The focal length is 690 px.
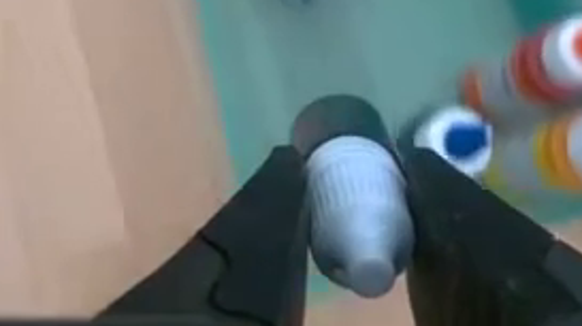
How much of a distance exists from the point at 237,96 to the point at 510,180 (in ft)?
0.458

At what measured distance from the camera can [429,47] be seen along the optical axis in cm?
37.3

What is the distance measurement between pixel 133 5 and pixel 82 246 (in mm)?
122

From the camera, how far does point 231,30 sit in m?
0.356

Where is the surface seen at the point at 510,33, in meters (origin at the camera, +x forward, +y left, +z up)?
(0.382, -0.124, 0.074)

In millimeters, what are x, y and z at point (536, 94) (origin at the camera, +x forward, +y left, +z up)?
(310, -111, 31)

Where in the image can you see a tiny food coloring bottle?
[352, 207]

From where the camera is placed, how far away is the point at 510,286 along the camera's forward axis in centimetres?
6.8

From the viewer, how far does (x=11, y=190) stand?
1.076ft

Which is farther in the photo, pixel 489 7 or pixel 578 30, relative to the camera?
pixel 489 7

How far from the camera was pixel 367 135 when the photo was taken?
10.9 centimetres

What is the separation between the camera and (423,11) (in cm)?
37.5

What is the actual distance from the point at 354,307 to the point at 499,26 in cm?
17.3

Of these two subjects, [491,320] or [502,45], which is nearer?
[491,320]

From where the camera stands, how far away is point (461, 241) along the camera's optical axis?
77 mm

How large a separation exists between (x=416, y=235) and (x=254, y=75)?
0.881 feet

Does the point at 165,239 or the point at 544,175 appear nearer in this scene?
the point at 544,175

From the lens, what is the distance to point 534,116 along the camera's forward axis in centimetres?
32.1
